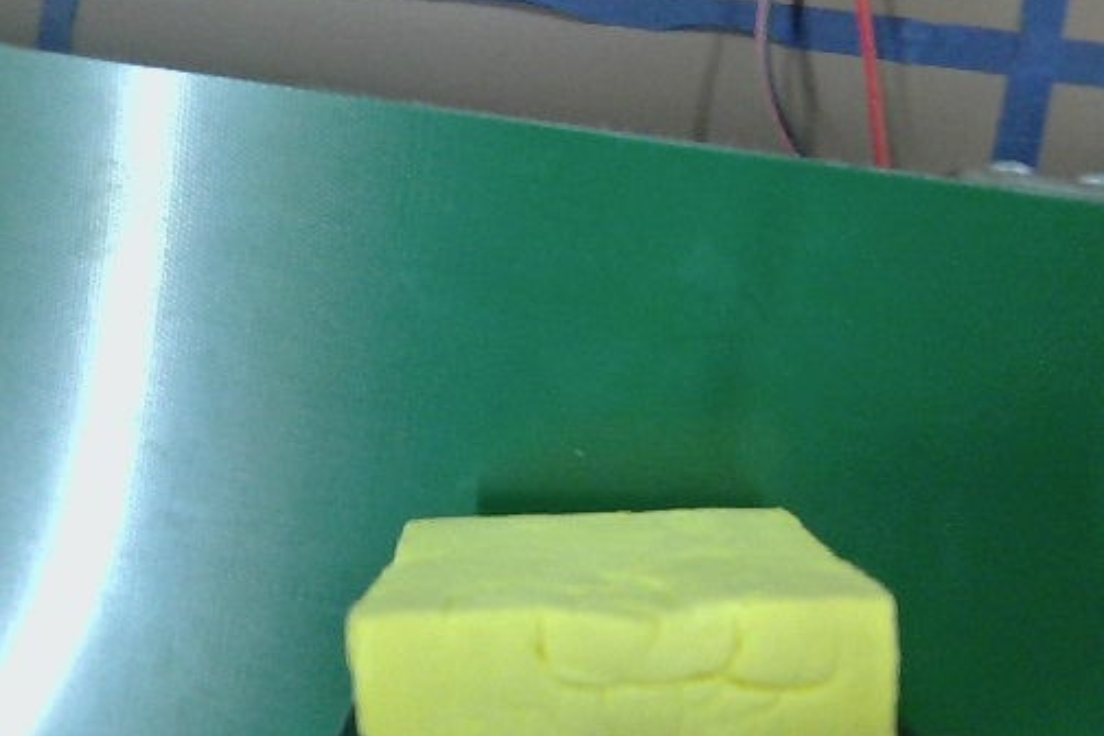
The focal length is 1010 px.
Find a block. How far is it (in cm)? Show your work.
Location: (673, 675)
Edge pixels: (353, 676), (897, 676)
Size in pixels = 897 - 353 = 544 px
Actual size: about 6.2 cm
Distance from the camera = focal length * actual size / size in pixels = 1010 * 6.2 / 544 = 11.5 cm
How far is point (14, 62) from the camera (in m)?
0.184
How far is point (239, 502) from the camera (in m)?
0.181
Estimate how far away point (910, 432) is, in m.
0.167
